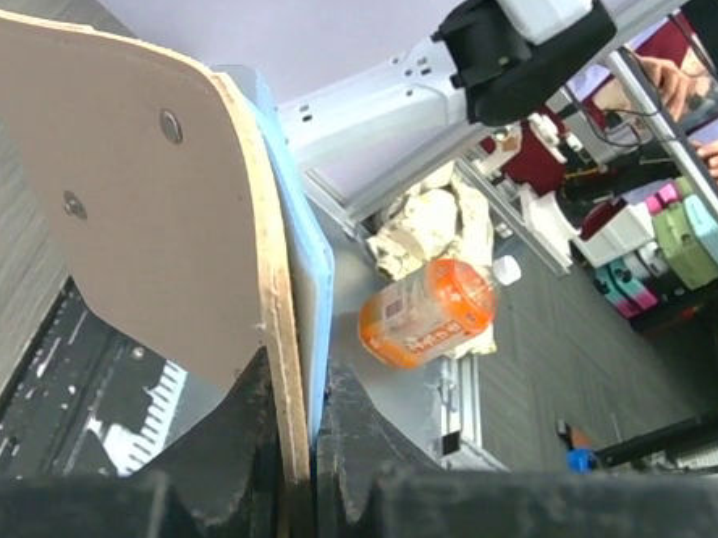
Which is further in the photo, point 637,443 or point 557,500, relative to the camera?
point 637,443

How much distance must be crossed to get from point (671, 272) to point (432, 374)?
13.862 ft

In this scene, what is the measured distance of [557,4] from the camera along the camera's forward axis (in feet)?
1.630

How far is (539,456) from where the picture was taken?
303.7 cm

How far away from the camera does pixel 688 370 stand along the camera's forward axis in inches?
227.32

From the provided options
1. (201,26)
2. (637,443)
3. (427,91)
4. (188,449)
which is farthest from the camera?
(637,443)

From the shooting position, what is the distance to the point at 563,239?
1552 mm

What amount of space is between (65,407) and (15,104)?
404 millimetres

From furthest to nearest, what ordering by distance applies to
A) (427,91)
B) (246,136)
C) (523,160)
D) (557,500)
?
(523,160) → (427,91) → (246,136) → (557,500)

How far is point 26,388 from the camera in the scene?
0.504 m

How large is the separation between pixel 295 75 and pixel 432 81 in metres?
0.358

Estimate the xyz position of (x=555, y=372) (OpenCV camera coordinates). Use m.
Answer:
(0.990, 0.526, 3.628)

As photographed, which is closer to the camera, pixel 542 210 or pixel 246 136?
pixel 246 136

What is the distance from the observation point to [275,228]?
0.108m

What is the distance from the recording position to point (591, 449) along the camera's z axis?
135.80 inches

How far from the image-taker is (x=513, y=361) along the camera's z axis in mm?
3309

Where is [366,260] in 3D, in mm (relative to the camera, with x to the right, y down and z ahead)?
(8, -11, 978)

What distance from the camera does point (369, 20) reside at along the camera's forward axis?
826 mm

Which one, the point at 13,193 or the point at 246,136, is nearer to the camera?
the point at 246,136

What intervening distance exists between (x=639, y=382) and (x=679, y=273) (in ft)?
2.477

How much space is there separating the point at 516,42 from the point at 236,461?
1.708ft

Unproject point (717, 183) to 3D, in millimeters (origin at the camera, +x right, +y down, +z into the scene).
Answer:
(545, -131, 1107)

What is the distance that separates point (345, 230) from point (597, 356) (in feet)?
11.907
